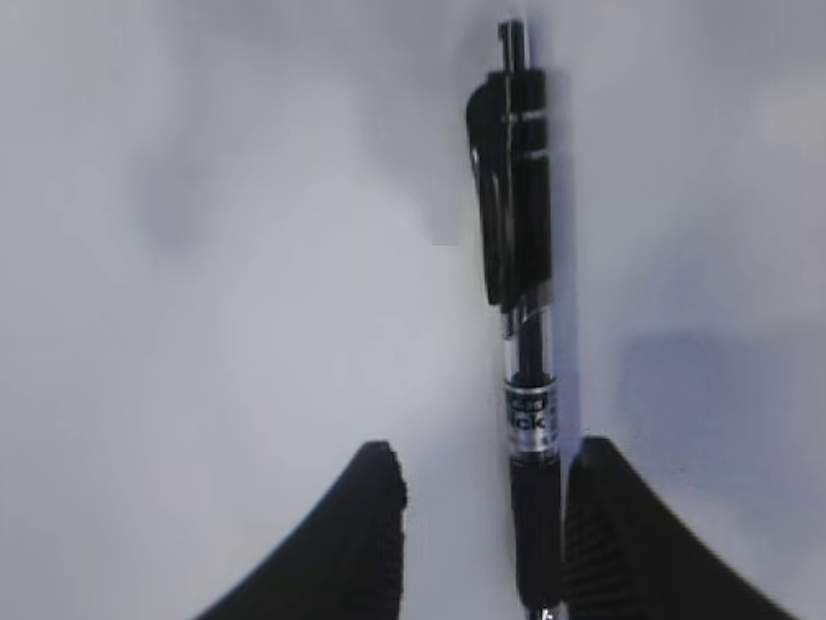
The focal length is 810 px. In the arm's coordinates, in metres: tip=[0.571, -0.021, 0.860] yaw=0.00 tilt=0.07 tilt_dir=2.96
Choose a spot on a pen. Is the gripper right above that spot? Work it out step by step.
Pen: at (521, 309)
Where the gripper would land: (492, 313)
Gap right in the picture ≈ 0.006 m
Gap up in the picture ≈ 0.002 m
Picture right, in the arm's axes = (cos(yaw), sin(yaw)) = (cos(0.00), sin(0.00)) = (1.000, 0.000)
Picture up, in the arm's axes = (-sin(yaw), cos(yaw)) = (0.000, 1.000)
Move = gap right * picture right + gap up * picture up = 0.006 * (1.000, 0.000) + 0.002 * (0.000, 1.000) = (0.006, 0.002) m
Goal = tip + move = (0.571, -0.021) + (0.006, 0.002) = (0.577, -0.019) m
Length of the move = sqrt(0.006^2 + 0.002^2) = 0.006 m
Lined up (within 0.02 m)? 0.006 < 0.02, so yes
